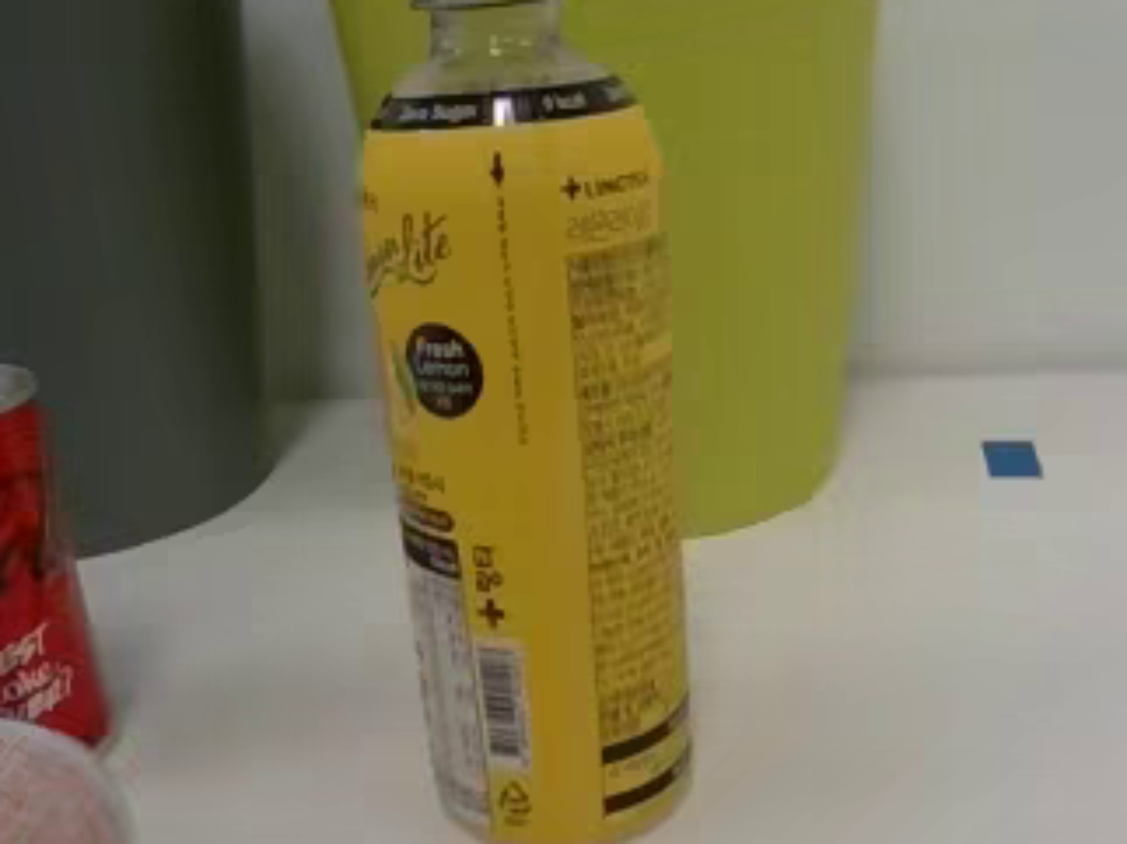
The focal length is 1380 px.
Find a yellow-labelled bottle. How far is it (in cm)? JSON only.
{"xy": [512, 218], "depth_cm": 25.8}
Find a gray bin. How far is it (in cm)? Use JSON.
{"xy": [57, 134], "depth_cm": 44.8}
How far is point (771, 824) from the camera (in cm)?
32.7
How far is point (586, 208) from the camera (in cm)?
26.0
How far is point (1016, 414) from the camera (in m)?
0.561
